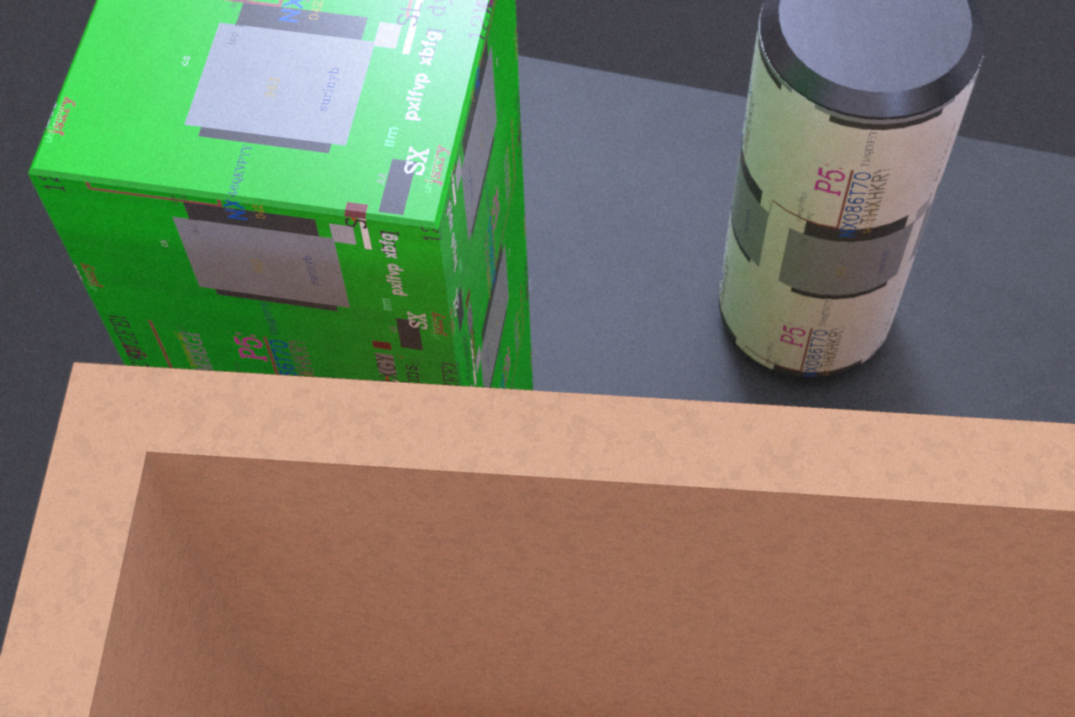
the can near (840, 172) vs the surface at (888, 468), which is further away can near (840, 172)
the box near (299, 187) vs the surface at (988, 6), which is further away surface at (988, 6)
the surface at (939, 220) vs the surface at (206, 318), which is further away surface at (939, 220)
the surface at (682, 710) vs the surface at (537, 264), which is further away surface at (537, 264)
Looking at this photo, what's the depth of the surface at (811, 25) in m? Digits only. 0.38
Between the box near (299, 187) and the can near (840, 172), how far is it in m? Digits only. 0.17
Can you measure the surface at (811, 25) to the surface at (682, 710) in m? Digits only. 0.16
How far from the surface at (988, 6) is the surface at (206, 318) in m? Digits only. 1.55
